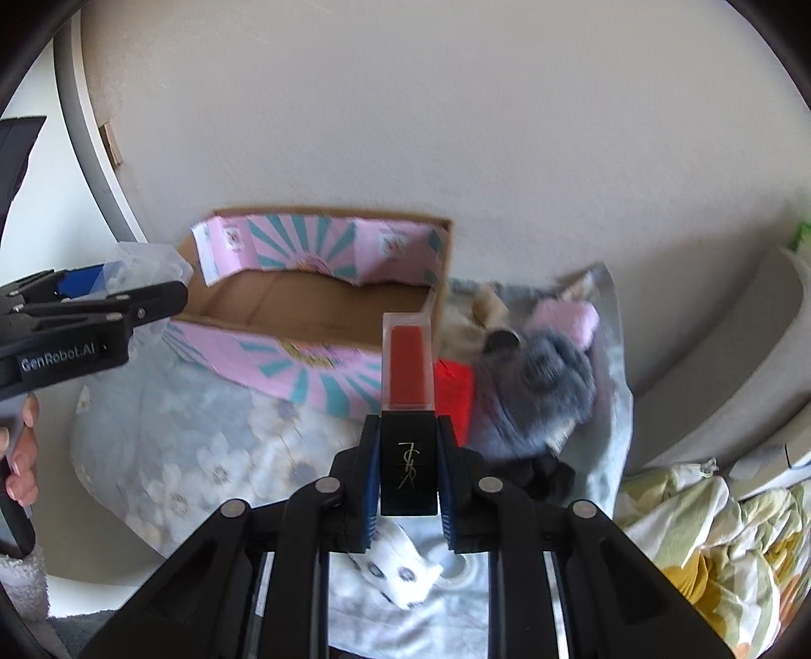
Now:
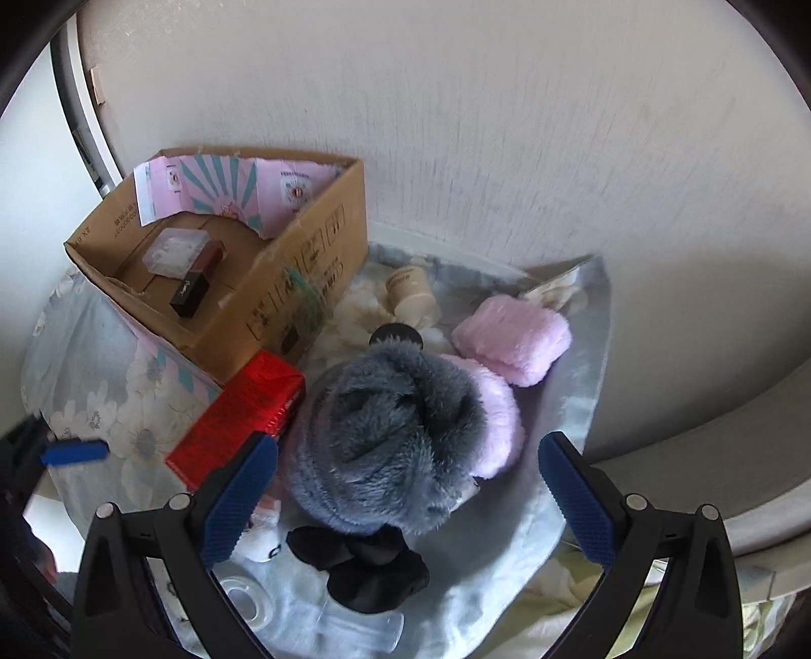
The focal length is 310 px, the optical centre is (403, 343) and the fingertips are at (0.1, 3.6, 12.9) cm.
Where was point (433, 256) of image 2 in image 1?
[494, 281]
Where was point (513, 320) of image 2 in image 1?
[565, 312]
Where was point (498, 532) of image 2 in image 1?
[600, 434]
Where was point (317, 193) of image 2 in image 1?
[413, 245]
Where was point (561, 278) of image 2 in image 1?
[581, 281]
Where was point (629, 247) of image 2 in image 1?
[619, 253]
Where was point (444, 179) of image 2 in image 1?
[497, 226]
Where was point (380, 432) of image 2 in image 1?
[560, 372]
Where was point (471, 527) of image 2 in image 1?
[580, 444]
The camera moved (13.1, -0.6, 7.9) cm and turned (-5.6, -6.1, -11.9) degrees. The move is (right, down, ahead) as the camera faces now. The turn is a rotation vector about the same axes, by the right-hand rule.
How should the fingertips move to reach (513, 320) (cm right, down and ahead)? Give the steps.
In image 1: (565, 312)
Lens distortion: too large to triangulate
Depth ~ 18.5 cm
Right of the camera ~ 6.8 cm
Down from the camera ~ -1.4 cm
Offset = (right, down, depth) - fingertips = (6.8, -1.4, 18.5) - (0.1, 3.6, 12.9) = (6.7, -5.0, 5.6) cm
Between the fingers? no
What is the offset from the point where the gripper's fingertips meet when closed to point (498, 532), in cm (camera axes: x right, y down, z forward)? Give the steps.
In image 1: (600, 434)
Lens distortion: too large to triangulate
Depth ~ 14.0 cm
Right of the camera ~ 5.1 cm
Down from the camera ~ 10.3 cm
Offset = (right, down, depth) - fingertips = (5.1, 10.3, 14.0) - (0.1, 3.6, 12.9) = (5.0, 6.7, 1.1) cm
Between the fingers? no
